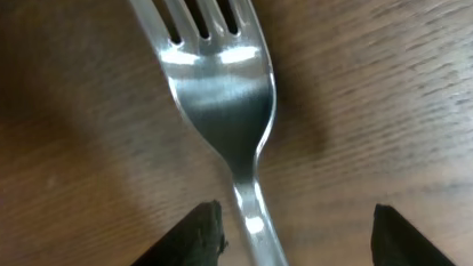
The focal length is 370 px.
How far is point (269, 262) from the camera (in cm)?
13.2
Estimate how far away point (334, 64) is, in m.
0.10
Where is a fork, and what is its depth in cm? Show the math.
Pixel: (216, 63)
Edges: (176, 104), (270, 59)
Span in the image = sqrt((270 - 176)**2 + (104 - 59)**2) = 104 px
Actual span ~ 2.7 cm
Depth = focal length * actual span / span in the image = 370 * 2.7 / 104 = 9.6 cm
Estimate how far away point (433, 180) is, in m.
0.12
